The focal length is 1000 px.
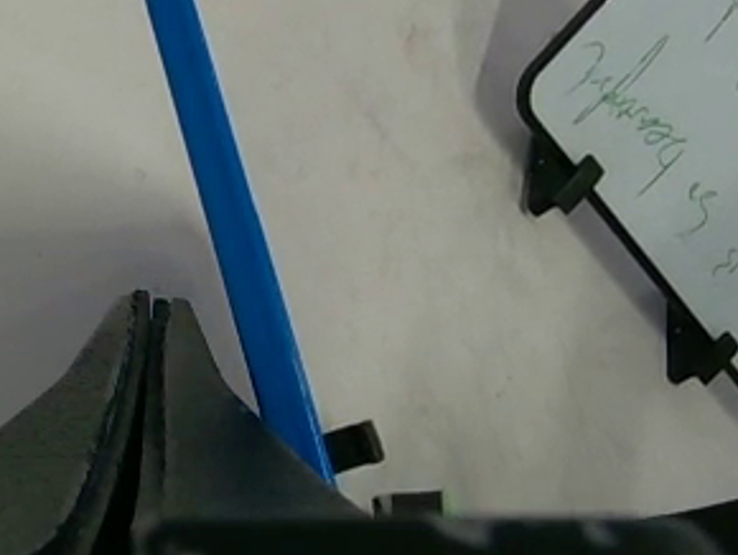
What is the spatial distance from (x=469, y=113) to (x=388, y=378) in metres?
0.18

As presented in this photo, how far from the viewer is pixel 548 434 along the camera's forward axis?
477 mm

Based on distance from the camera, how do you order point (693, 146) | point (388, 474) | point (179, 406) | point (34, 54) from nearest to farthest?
point (179, 406), point (34, 54), point (388, 474), point (693, 146)

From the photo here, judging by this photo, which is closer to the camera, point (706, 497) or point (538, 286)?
point (538, 286)

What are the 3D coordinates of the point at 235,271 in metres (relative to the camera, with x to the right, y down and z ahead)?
(-0.017, -0.001, 0.127)

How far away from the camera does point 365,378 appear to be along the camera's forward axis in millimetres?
380

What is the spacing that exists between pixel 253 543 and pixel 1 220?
0.26 meters

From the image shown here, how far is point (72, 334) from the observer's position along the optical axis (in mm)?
277

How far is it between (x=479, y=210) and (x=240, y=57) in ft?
0.52

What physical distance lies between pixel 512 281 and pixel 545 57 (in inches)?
4.38

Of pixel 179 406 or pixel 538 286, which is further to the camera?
pixel 538 286

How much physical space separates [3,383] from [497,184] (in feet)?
1.03

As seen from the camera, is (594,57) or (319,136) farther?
(594,57)

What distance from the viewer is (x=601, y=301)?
56.6 cm

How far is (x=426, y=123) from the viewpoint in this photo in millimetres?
479

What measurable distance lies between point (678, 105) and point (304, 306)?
27.2cm

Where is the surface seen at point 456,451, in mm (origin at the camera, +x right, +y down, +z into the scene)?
(33, 69, 415)

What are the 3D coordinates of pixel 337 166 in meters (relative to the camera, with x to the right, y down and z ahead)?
(-0.013, -0.045, 0.409)

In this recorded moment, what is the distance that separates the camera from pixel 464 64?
0.53 meters

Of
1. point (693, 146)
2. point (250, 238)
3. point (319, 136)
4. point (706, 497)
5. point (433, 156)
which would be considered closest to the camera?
point (250, 238)

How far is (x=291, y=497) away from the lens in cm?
7.9

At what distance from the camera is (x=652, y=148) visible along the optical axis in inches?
21.39

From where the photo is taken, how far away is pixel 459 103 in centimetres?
51.1
